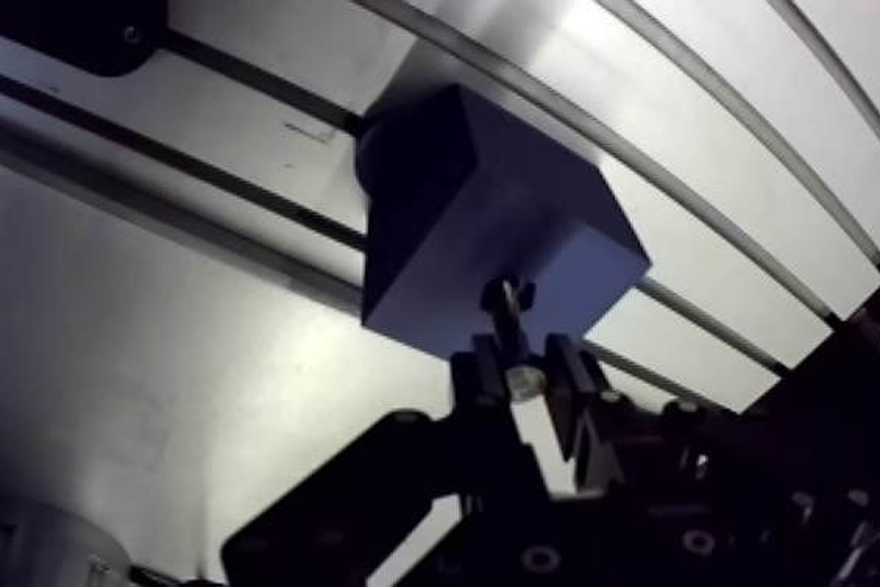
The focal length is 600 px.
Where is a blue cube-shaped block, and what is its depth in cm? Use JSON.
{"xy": [493, 205], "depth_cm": 17.8}
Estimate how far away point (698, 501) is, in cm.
9.2
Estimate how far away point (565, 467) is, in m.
0.381
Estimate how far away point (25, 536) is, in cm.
38.7
